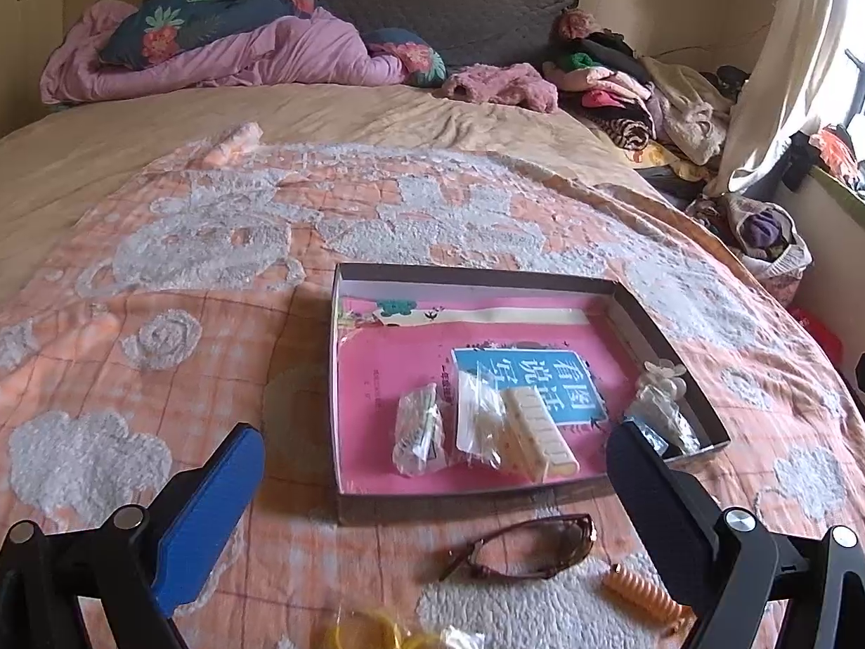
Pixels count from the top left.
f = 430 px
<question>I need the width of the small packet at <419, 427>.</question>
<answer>3.3 cm</answer>
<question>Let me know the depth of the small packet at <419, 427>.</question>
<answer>26.9 cm</answer>
